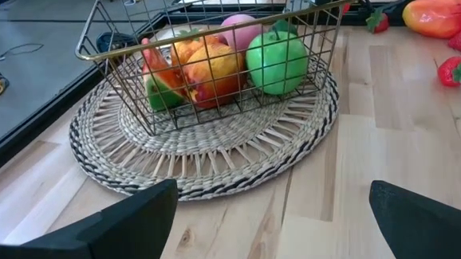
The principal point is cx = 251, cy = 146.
1. If the gripper had to move its fingertip point to the green apple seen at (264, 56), what x, y, z displacement in millimetres along the camera axes (x right, y down, z forward) would that be?
(5, -128, 203)
